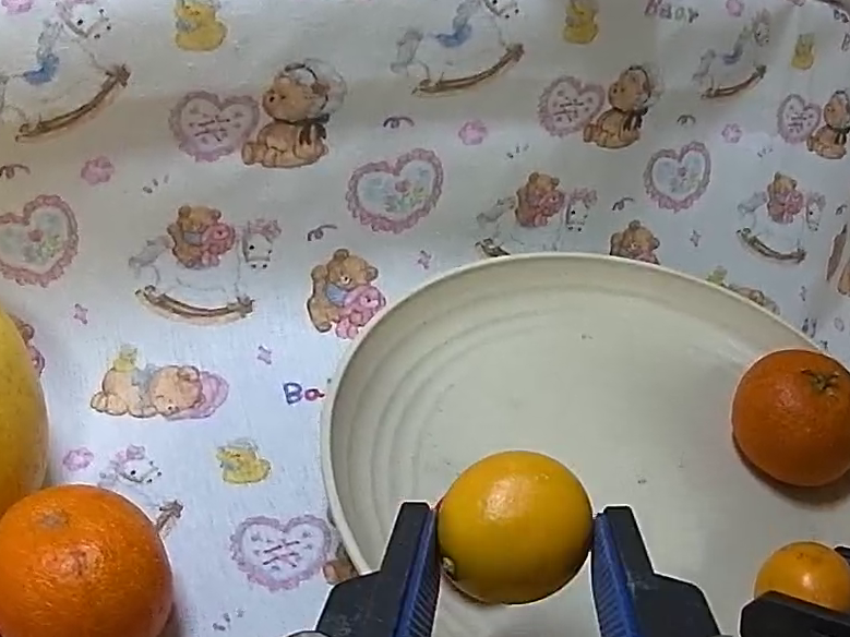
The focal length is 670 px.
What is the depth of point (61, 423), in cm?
19.1
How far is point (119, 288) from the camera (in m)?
0.205
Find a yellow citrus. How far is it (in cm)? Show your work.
Position in the image: (515, 526)
Edges: (437, 528), (591, 528)
Size in pixels = 591 - 437 = 154 px
Actual size ~ 2.8 cm
Depth = focal length * actual size / size in pixels = 670 * 2.8 / 154 = 12.2 cm
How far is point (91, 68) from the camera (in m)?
0.155
